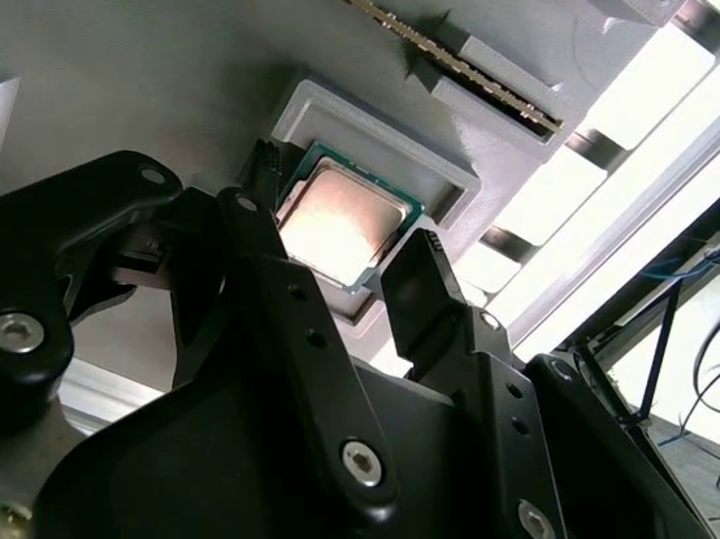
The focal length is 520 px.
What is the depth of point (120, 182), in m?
0.099
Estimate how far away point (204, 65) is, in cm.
13.7
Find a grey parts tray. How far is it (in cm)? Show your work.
Position in the image: (348, 125)
Endpoints: (286, 103), (471, 201)
Size in the image = sqrt((471 - 286)^2 + (201 - 103)^2) = 209 px
Actual size ≈ 5.8 cm
Depth = focal length * actual size / size in the image = 520 * 5.8 / 209 = 14.4 cm
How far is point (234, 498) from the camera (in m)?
0.060
